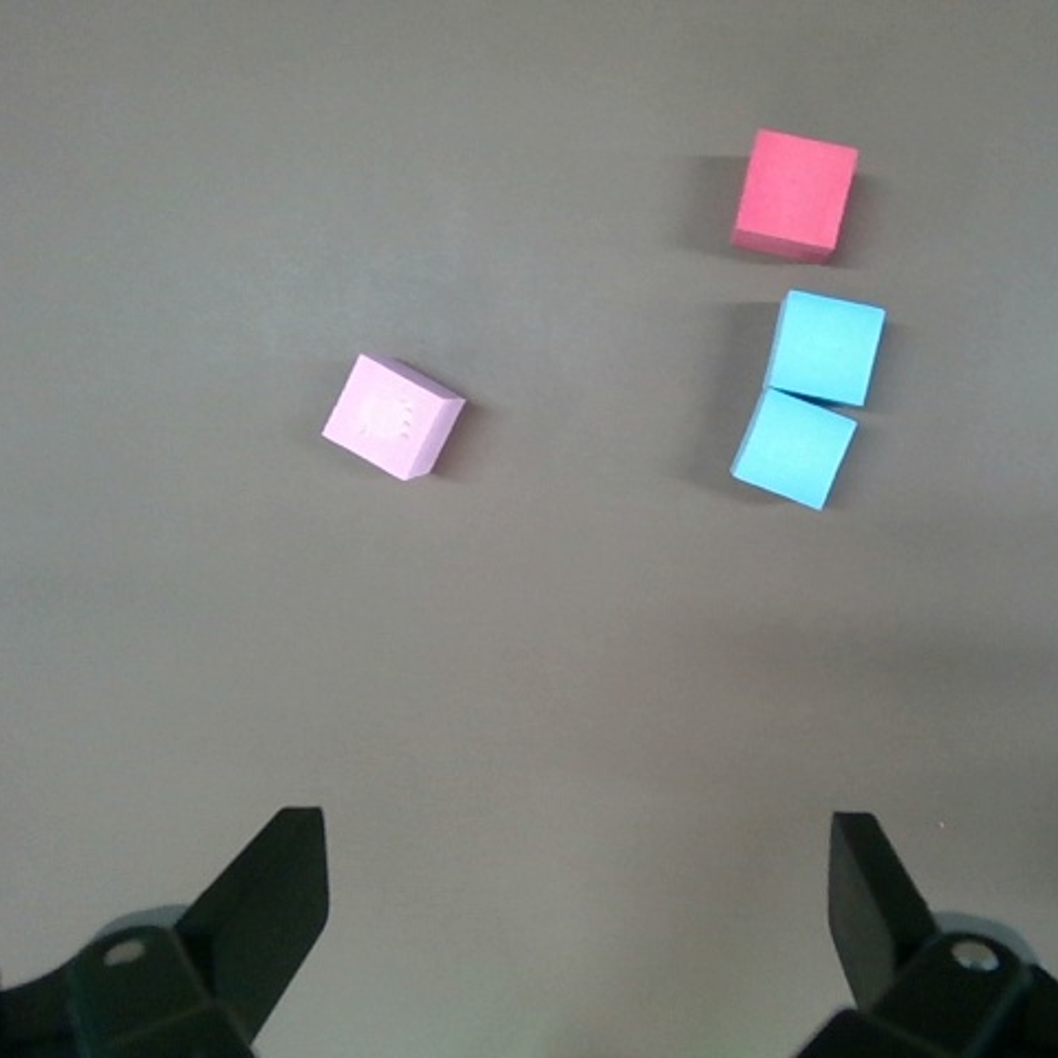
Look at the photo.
Measured against the light blue block at 796,439, does the pink block at 391,417 sit left or right in the frame?
Answer: left
Is the width of the light blue block at 796,439 too great for fingers that open to 100 mm?
Answer: no
